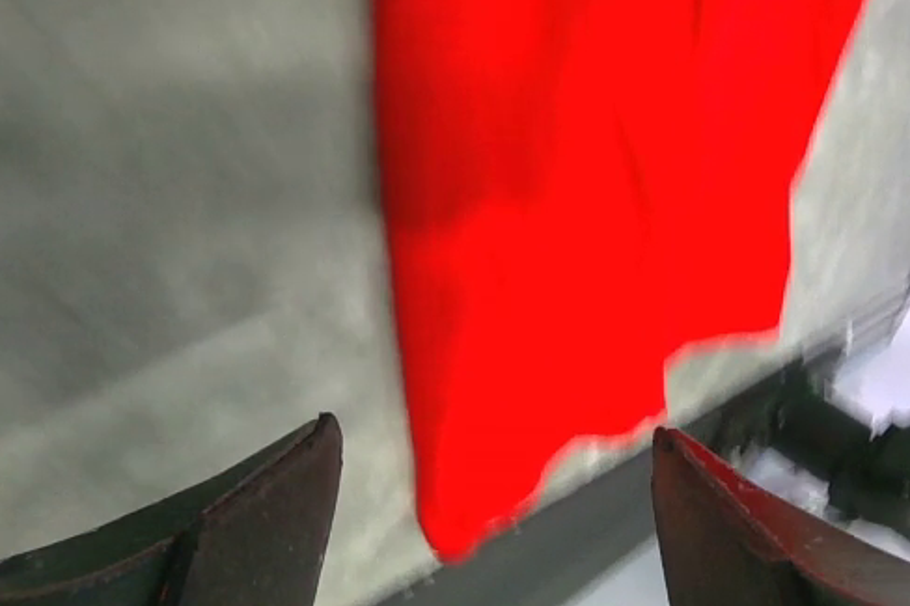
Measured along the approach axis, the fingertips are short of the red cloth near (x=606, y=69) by 0.104 m.
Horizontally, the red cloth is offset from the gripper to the right.
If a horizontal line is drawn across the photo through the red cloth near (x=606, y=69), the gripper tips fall below it.
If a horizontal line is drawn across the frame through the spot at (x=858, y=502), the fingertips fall above it.
